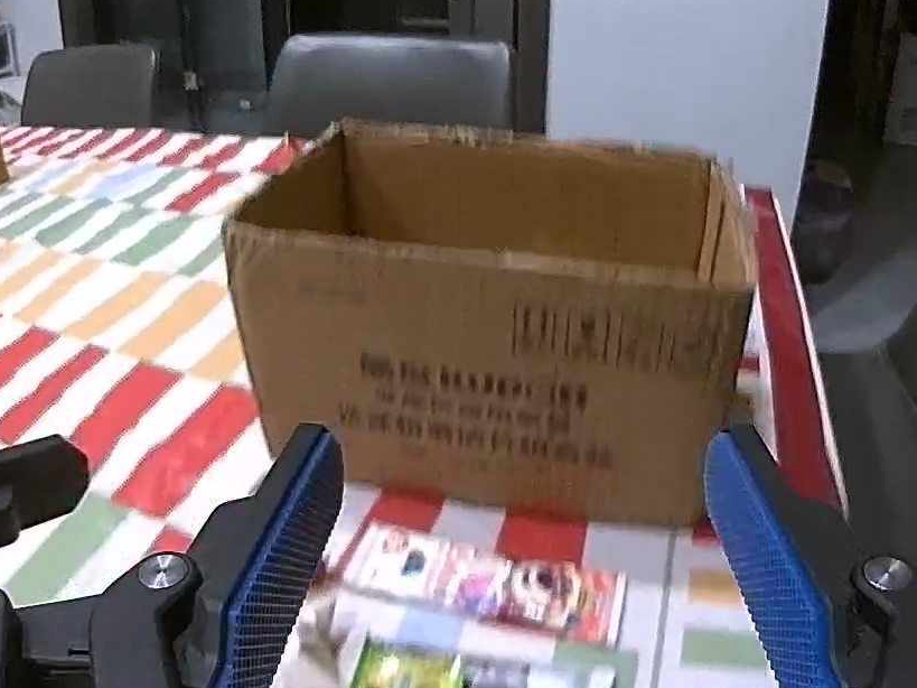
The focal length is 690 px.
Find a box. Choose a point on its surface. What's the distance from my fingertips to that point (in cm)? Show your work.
Where the fingertips would meet: pixel (529, 438), depth ≈ 12.9 cm
Box: pixel (504, 317), depth ≈ 27.4 cm
Ahead = object depth − fingertip depth = 27.4 − 12.9 = 14.5 cm
Right of the fingertips ≈ -0.9 cm
Down from the fingertips ≈ -0.9 cm
Distance = √(ahead² + right² + down²) = √(14.5² + (-0.9)² + (-0.9)²) = 14.6 cm
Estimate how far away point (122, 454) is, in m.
0.353
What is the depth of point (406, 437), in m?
0.322
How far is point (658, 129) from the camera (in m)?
1.503
